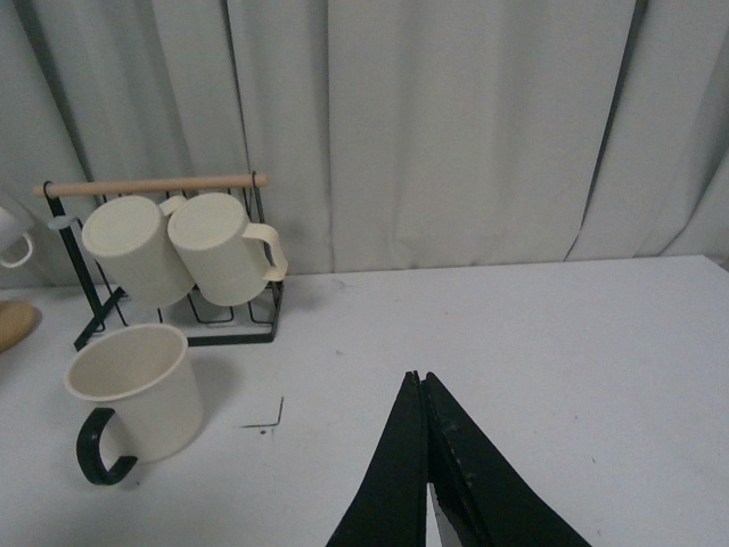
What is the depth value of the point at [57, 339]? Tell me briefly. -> In camera coordinates, the point at [57, 339] has a depth of 54.3 centimetres.
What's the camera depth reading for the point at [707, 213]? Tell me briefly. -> Along the camera's viewing axis, the point at [707, 213] is 62.4 centimetres out.
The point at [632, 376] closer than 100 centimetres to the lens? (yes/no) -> yes
